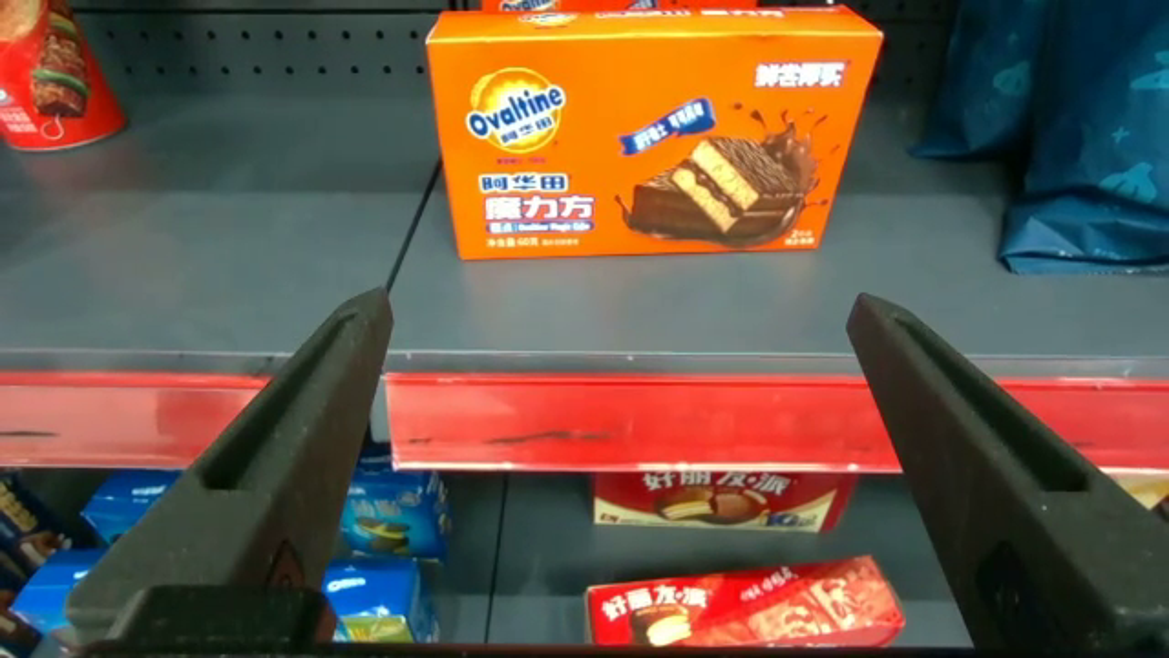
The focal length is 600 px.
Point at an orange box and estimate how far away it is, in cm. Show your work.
Position in the image: (647, 128)
Edges: (440, 136), (853, 128)
Span in pixels = sqrt((853 - 440)**2 + (136 - 128)**2) = 413 px
True span ~ 21.1 cm
Depth = focal length * true span / span in pixels = 600 * 21.1 / 413 = 30.7 cm
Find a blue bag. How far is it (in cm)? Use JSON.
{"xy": [979, 116], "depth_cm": 38.2}
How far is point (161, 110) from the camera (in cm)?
44.5
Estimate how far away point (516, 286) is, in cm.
29.8
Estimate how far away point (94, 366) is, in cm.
24.8
